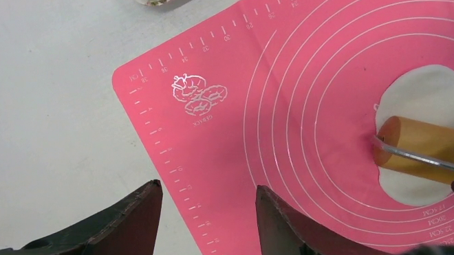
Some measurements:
If the gripper shifted slightly right, as seen from its camera, would its distance to the roller at pixel column 448, row 144 become smaller or larger? -> smaller
After mirroring the image top-to-bottom, which would appear higher, the roller at pixel column 448, row 144 or the dough at pixel column 428, row 96? -> the roller
